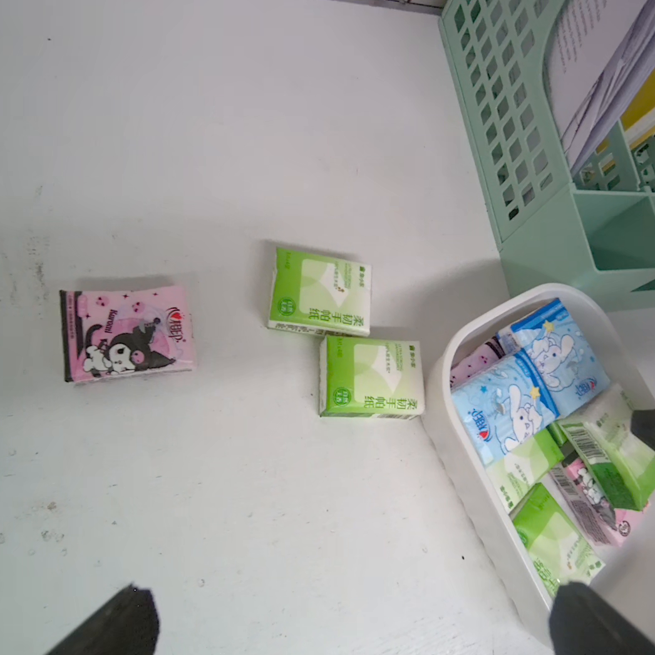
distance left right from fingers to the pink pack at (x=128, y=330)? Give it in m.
left 0.141 m

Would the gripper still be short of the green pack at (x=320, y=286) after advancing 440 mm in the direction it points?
no

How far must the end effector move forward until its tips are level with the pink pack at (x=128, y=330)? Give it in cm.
18.0 cm

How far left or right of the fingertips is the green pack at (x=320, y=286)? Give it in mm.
left 26 mm

